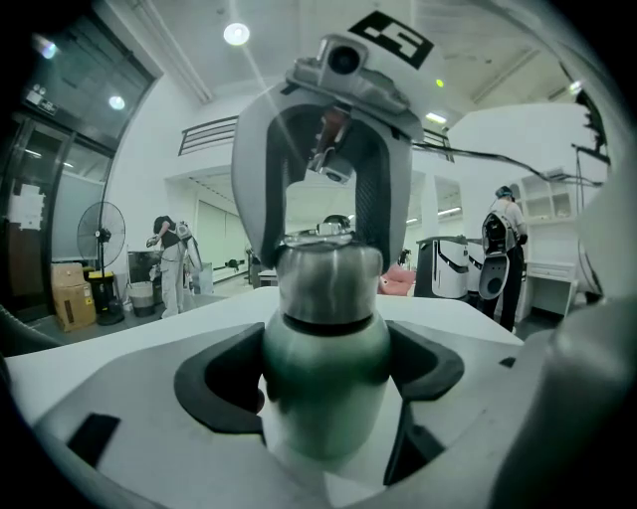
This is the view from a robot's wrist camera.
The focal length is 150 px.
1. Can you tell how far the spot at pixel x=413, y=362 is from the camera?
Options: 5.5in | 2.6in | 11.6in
2.6in
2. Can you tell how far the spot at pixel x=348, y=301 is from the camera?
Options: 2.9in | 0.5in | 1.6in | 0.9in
2.9in
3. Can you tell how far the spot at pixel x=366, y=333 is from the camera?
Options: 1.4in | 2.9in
2.9in
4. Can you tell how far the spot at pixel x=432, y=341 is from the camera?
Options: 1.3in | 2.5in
2.5in
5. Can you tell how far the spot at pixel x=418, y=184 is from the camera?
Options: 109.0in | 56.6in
109.0in
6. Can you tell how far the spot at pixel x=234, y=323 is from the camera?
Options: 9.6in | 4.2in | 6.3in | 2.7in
9.6in
